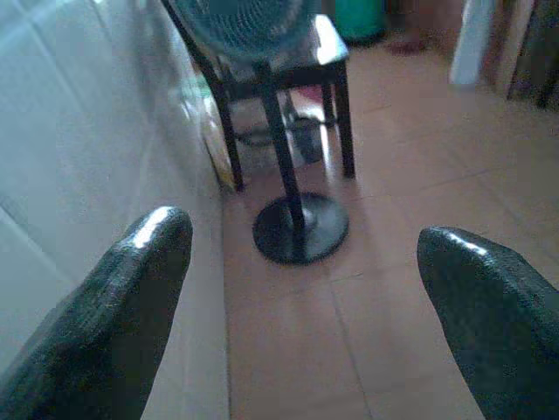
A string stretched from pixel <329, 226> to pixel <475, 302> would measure 944 millimeters.
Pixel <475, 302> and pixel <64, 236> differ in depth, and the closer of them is pixel <475, 302>.
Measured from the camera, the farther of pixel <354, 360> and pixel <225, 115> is pixel <225, 115>.
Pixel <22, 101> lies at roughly 313 millimeters from the camera.
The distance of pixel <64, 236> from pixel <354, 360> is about 668 millimeters.
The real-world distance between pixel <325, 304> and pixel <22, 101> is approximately 743 millimeters.
